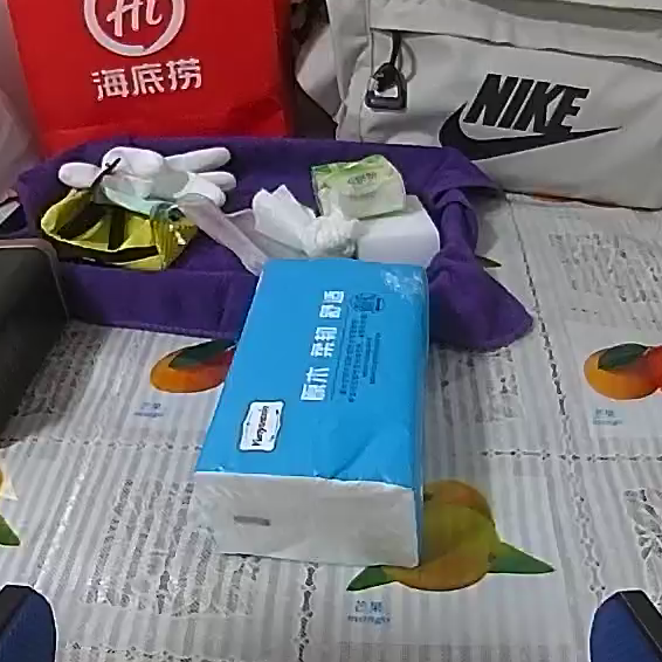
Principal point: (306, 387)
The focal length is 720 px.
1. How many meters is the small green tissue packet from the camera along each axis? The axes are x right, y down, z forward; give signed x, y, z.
(0.021, -0.129, 0.437)
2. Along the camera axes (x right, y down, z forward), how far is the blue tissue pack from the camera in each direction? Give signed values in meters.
(-0.005, 0.018, 0.281)
